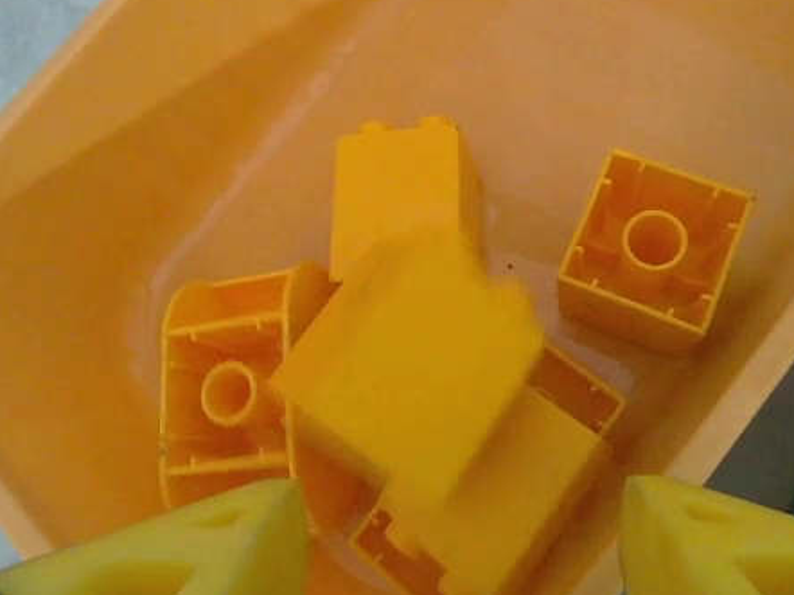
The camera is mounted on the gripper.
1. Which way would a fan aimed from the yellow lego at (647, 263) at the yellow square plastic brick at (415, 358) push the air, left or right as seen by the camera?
left
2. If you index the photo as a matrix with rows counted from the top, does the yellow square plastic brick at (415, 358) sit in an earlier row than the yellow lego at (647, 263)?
no
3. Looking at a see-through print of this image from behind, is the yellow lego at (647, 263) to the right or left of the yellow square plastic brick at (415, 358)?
left
